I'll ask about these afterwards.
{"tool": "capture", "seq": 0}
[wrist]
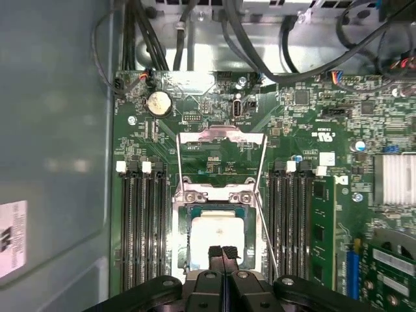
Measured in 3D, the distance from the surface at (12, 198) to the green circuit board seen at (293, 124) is 0.20 m.
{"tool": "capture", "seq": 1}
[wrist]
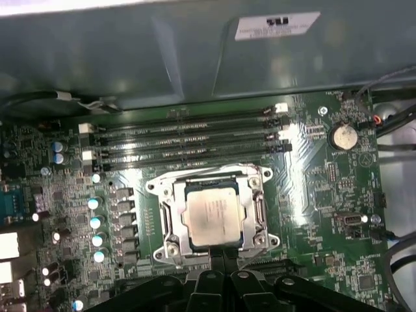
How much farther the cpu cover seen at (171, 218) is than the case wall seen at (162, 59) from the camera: 0.08 m.
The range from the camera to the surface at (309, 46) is 0.12 m.
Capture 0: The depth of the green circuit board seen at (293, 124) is 0.22 m.
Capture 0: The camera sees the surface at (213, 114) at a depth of 0.22 m.
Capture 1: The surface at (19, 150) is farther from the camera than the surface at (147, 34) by 0.11 m.
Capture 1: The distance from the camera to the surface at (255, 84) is 0.18 m.
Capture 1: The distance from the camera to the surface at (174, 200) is 0.20 m.
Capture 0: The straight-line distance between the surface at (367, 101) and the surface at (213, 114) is 0.14 m.
